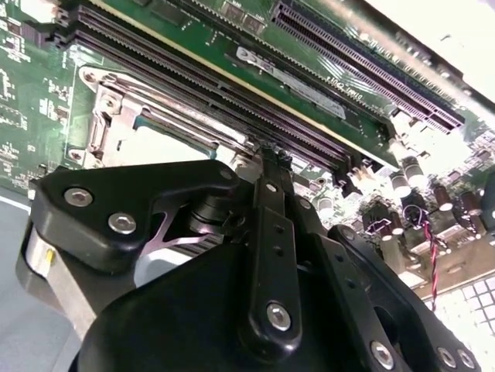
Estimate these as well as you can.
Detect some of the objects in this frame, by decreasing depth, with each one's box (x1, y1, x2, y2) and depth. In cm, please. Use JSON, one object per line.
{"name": "cylindrical capacitor", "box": [380, 225, 393, 242], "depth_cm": 17.8}
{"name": "cylindrical capacitor", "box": [317, 198, 333, 220], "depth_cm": 17.3}
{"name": "cylindrical capacitor", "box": [390, 212, 404, 236], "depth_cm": 17.2}
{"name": "cylindrical capacitor", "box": [460, 191, 482, 216], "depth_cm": 15.9}
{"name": "cylindrical capacitor", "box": [433, 185, 453, 212], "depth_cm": 15.7}
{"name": "cylindrical capacitor", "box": [391, 172, 411, 198], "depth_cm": 15.4}
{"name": "cylindrical capacitor", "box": [405, 159, 428, 189], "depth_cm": 14.8}
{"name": "black memory slot", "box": [56, 24, 346, 170], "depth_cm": 13.8}
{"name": "black memory slot", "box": [78, 5, 350, 160], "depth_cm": 12.4}
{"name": "black memory slot", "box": [272, 0, 464, 132], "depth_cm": 10.6}

